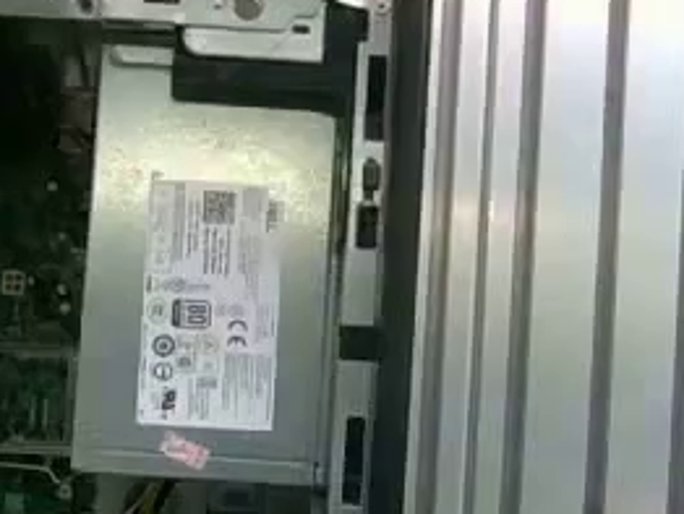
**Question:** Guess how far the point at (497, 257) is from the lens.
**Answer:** 50.9 cm

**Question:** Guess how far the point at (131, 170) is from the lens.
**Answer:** 32.0 cm

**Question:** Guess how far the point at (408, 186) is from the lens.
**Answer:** 32.5 cm

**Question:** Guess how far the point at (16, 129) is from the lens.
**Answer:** 43.4 cm

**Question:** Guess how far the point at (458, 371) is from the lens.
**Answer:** 49.7 cm

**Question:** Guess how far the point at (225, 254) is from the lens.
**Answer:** 32.2 cm

